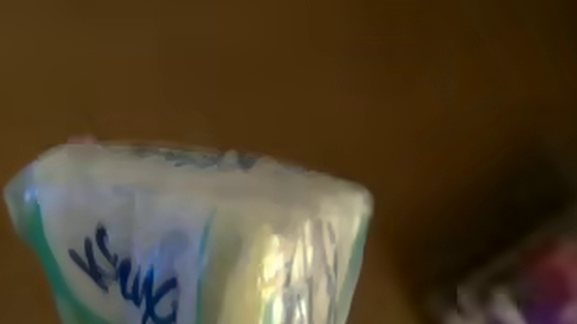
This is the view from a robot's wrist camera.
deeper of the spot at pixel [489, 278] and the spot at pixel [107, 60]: spot at pixel [489, 278]
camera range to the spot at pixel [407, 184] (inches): 12.7
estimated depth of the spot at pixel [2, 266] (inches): 8.8
